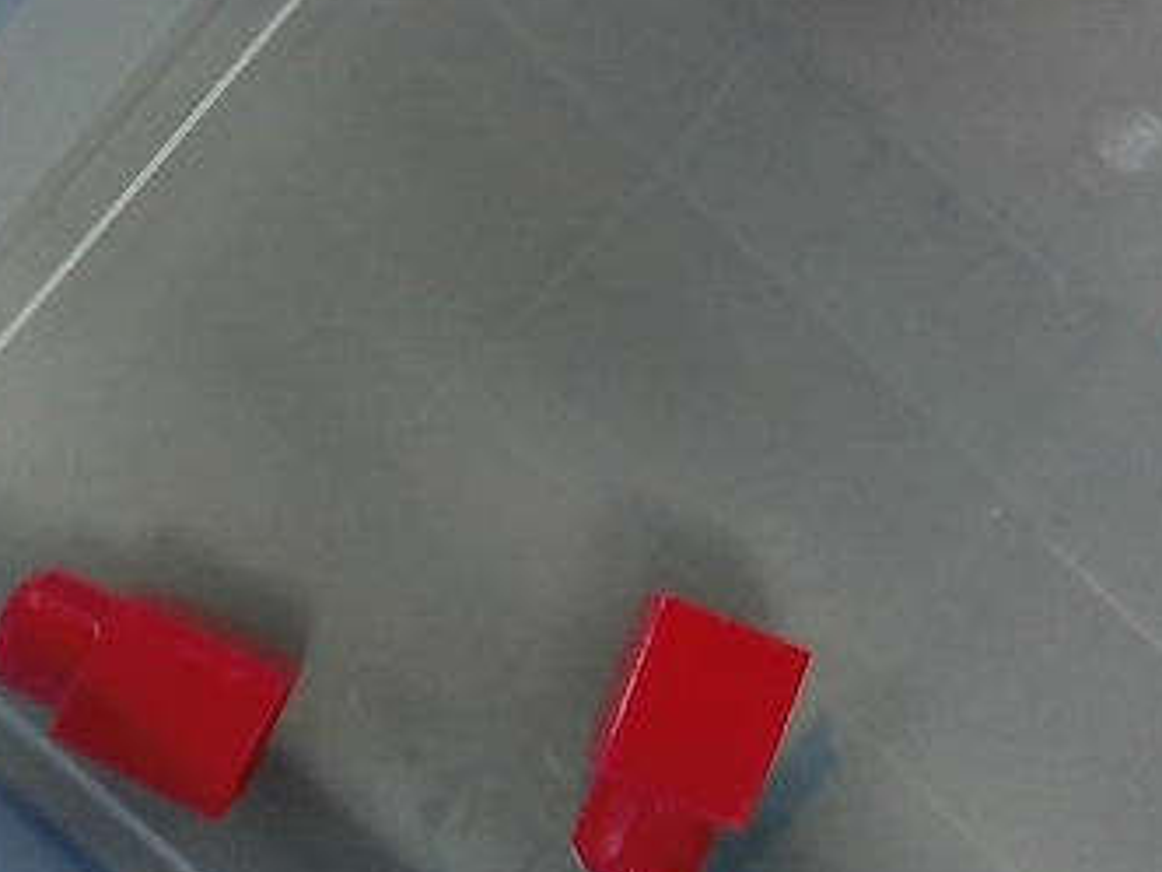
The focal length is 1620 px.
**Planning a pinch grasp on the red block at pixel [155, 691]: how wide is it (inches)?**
1.3

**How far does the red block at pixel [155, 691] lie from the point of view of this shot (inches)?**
12.3

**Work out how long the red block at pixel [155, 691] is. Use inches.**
2.3

